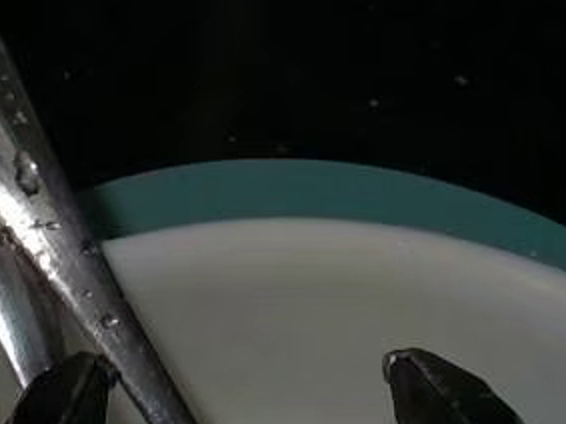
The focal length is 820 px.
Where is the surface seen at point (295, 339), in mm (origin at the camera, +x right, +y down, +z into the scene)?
(2, 19, 121)

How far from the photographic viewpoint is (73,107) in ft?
0.69

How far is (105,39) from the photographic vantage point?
0.23 meters

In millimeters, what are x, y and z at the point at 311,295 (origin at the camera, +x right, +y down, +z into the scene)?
(4, 12, 119)

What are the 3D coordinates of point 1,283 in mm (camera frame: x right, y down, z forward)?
(-41, 10, 113)

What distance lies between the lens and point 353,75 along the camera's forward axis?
9.53 inches

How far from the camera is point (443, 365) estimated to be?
0.330 ft

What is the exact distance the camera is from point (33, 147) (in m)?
0.12

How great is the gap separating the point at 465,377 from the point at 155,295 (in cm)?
4.5

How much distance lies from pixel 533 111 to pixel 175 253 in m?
0.16

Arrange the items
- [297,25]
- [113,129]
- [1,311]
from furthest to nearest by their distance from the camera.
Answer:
[297,25] > [113,129] > [1,311]

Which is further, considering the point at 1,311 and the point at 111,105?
the point at 111,105

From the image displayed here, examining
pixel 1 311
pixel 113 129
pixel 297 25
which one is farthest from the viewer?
pixel 297 25

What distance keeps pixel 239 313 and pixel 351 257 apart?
0.02 m

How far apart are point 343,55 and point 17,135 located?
144 millimetres

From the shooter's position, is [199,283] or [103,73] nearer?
[199,283]

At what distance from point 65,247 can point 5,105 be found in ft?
0.08

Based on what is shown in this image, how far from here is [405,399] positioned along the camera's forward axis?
0.10 meters

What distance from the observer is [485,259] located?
12.1 centimetres

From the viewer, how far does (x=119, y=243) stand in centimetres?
11.7

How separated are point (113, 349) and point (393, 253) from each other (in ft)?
0.14

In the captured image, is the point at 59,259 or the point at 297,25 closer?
the point at 59,259

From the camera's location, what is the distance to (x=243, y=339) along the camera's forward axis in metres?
0.12
